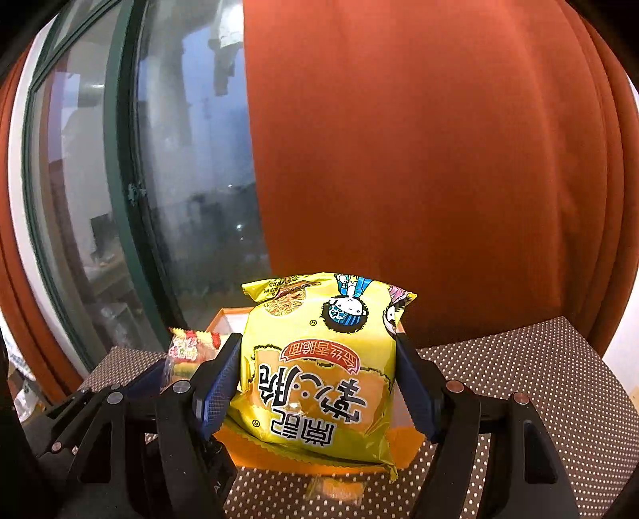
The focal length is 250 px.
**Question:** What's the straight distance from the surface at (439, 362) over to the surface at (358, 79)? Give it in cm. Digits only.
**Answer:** 46.2

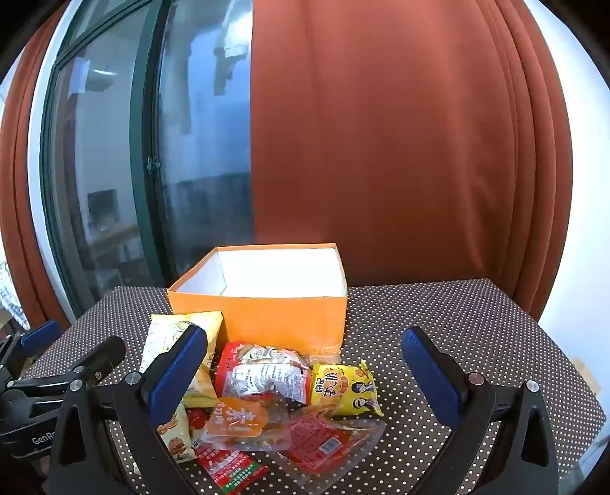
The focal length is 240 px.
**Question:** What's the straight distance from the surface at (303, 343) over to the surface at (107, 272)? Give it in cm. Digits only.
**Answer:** 108.3

